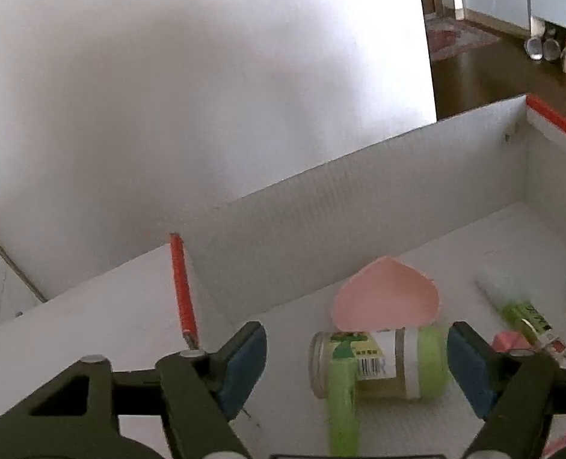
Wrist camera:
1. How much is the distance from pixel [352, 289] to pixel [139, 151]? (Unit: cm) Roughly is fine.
It's about 86 centimetres.
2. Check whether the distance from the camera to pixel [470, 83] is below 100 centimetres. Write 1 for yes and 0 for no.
0
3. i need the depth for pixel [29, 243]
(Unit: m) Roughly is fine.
1.06 metres or so.
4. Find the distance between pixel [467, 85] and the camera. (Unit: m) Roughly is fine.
Close to 1.92 metres.
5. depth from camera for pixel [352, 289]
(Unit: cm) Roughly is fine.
Estimated at 31 centimetres.
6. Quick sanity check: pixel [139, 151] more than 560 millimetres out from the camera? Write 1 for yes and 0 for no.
1
